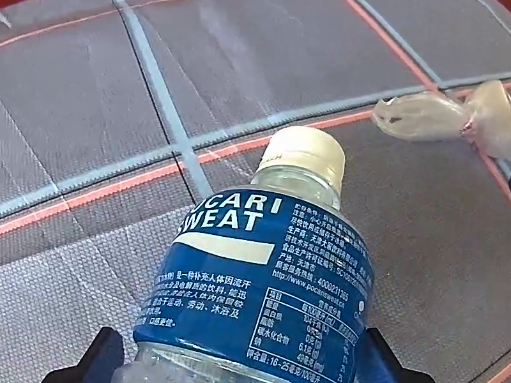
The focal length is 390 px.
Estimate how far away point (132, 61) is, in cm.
20.8
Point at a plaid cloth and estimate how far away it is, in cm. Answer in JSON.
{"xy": [43, 148], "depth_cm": 17.8}
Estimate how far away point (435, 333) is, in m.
0.147
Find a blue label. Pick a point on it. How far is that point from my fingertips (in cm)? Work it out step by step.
Where the fingertips would meet: at (234, 338), depth ≈ 13.1 cm
Blue label: at (263, 280), depth ≈ 8.2 cm
Ahead = object depth − fingertip depth = 8.2 − 13.1 = -4.9 cm
Right of the fingertips ≈ 0.6 cm
Down from the fingertips ≈ -2.5 cm
Distance = √(ahead² + right² + down²) = √((-4.9)² + 0.6² + (-2.5)²) = 5.5 cm
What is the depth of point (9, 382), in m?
0.128
